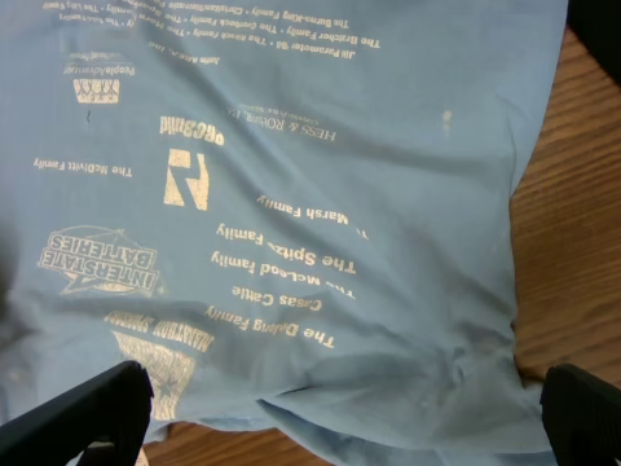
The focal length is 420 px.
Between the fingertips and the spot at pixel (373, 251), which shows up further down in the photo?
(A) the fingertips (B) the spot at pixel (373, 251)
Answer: (A)
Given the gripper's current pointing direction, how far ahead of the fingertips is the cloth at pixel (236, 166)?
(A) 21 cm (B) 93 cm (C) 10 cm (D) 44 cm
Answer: (A)
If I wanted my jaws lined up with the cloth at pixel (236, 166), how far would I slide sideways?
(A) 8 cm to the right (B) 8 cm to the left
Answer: (B)
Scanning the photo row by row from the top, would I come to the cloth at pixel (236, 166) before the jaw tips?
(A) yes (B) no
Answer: (A)
